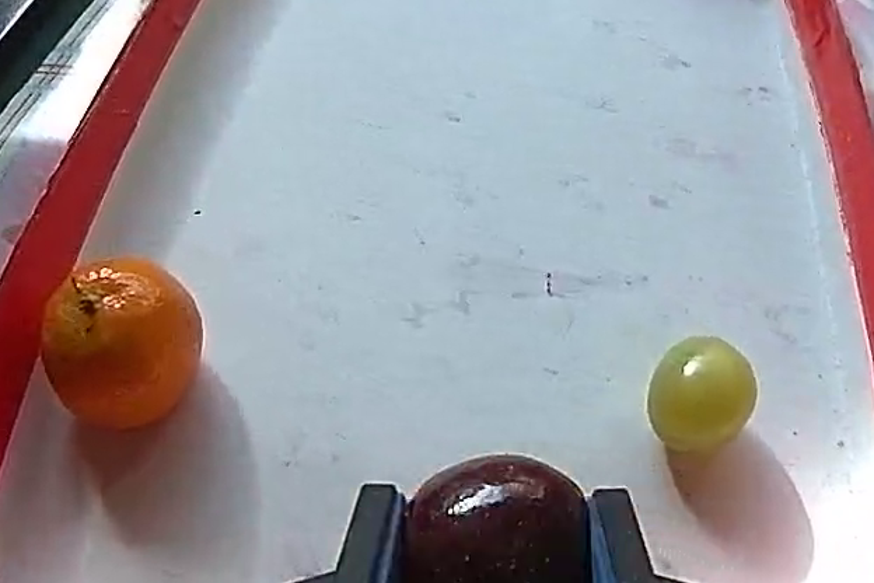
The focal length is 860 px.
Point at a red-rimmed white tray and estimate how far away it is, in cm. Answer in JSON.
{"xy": [461, 122], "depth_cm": 24.5}
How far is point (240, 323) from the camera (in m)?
0.200
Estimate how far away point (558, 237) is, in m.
0.223
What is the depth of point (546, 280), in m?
0.215
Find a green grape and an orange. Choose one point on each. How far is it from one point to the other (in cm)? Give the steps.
Green grape: pixel (702, 388), depth ≈ 17.6 cm
Orange: pixel (119, 337), depth ≈ 16.3 cm
Offset in the image plane ≈ 12.0 cm
Depth offset = 17.6 - 16.3 = 1.3 cm
Total distance = √(offset in the image plane² + depth offset²) = √(12.0² + 1.3²) = 12.1 cm
